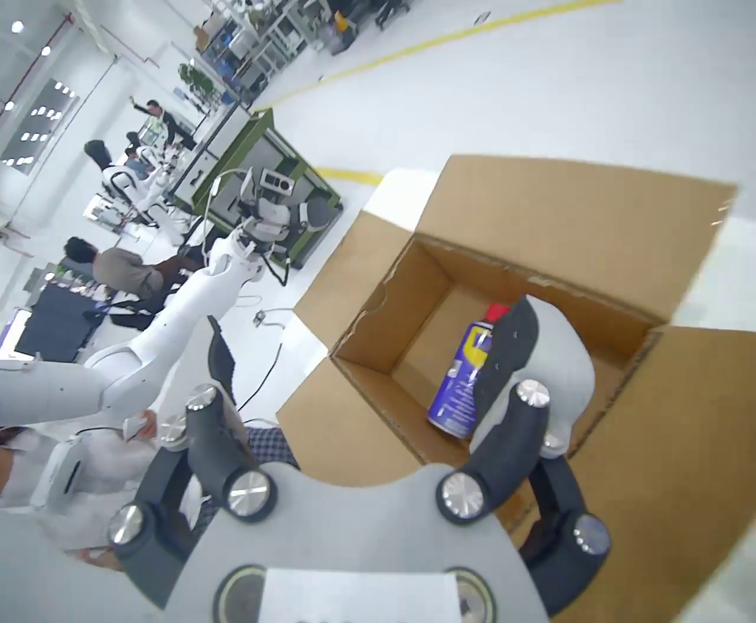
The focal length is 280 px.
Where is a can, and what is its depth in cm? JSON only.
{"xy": [460, 384], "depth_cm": 36.4}
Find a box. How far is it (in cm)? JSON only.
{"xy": [561, 212], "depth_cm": 27.7}
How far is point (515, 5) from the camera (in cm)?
185.0
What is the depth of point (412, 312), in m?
0.500
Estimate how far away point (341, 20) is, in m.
3.254
